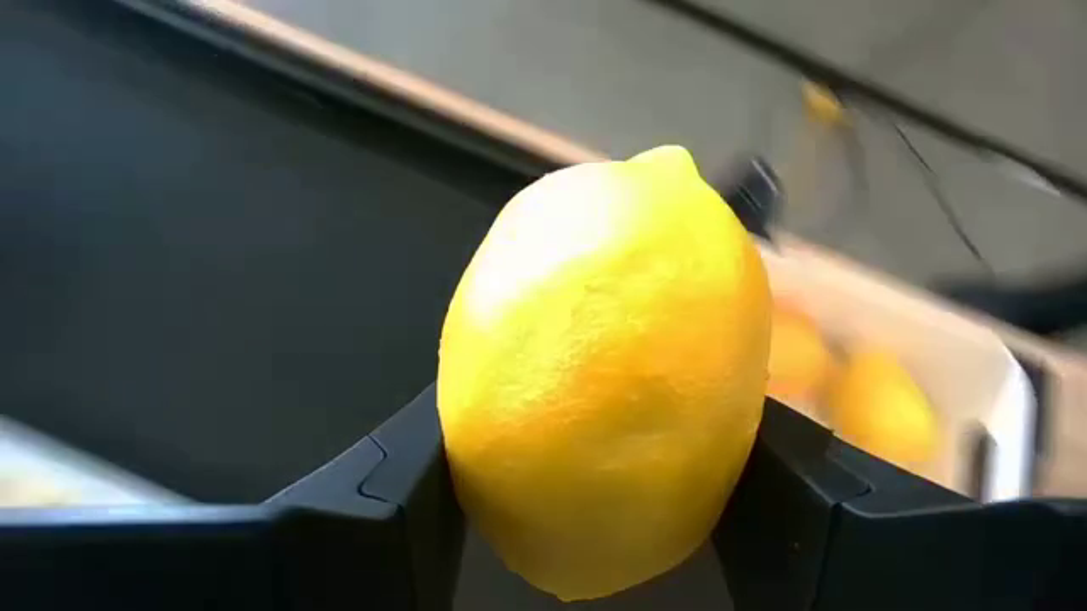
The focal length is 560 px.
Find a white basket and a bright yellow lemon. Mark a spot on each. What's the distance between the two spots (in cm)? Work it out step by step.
White basket: pixel (1002, 399), depth ≈ 31.3 cm
Bright yellow lemon: pixel (598, 377), depth ≈ 7.0 cm
Gap in the image plane ≈ 26.0 cm
Depth gap = 31.3 - 7.0 = 24.3 cm
Distance = √(gap in the image plane² + depth gap²) = √(26.0² + 24.3²) = 35.6 cm
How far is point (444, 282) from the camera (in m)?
0.341
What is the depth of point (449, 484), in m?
0.079
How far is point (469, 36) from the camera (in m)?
1.351
